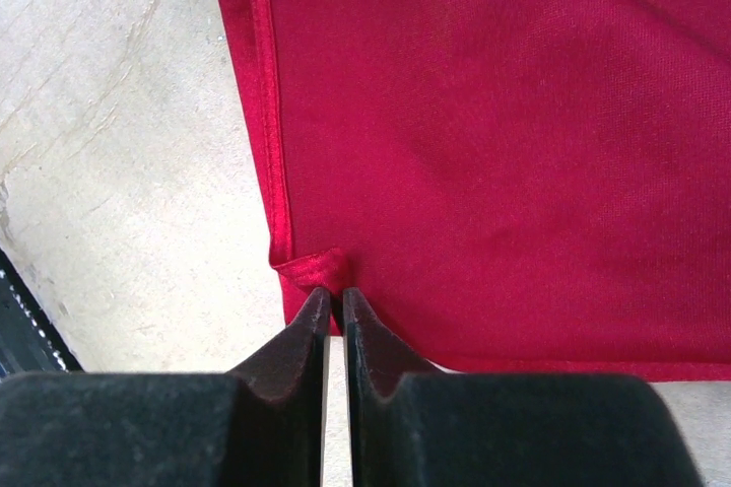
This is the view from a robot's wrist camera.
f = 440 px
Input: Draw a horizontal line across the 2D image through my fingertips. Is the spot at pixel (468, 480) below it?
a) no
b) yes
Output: b)
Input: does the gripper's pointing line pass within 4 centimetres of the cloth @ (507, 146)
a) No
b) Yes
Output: a)
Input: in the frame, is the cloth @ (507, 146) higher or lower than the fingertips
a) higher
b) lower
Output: a)
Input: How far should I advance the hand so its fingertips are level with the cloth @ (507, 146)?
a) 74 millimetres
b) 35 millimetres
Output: b)
